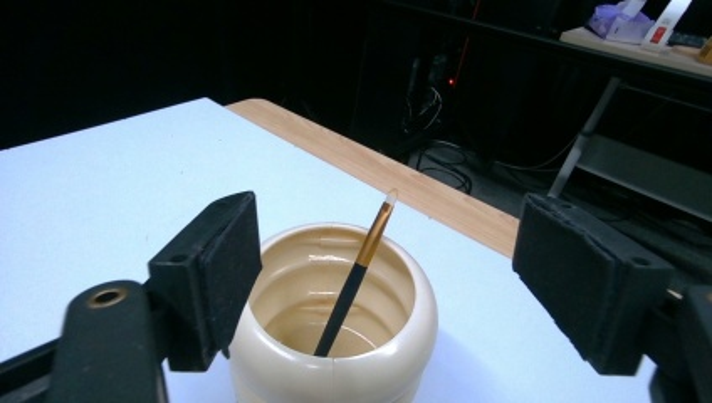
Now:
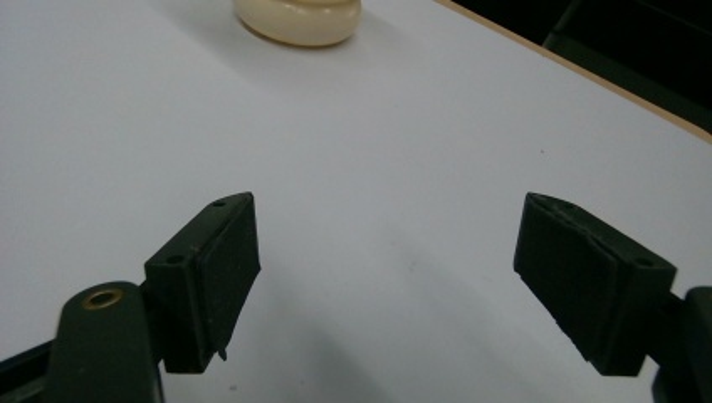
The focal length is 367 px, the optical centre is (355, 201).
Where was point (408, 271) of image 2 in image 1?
out of view
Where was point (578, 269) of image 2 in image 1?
on the gripper
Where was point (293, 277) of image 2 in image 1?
out of view
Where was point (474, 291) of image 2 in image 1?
out of view
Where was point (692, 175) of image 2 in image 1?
out of view
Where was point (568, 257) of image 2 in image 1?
on the gripper
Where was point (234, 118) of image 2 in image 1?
out of view
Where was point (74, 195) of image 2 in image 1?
out of view
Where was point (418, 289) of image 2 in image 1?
out of view
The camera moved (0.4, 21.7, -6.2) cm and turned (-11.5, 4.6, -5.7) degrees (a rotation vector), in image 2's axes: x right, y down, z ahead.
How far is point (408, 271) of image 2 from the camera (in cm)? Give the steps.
Same point in image 1: out of view, so can't triangulate
Estimated depth ≈ 16.8 cm
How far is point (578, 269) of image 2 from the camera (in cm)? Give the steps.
Same point in image 1: it moves with the camera, so can't triangulate
Estimated depth ≈ 7.8 cm
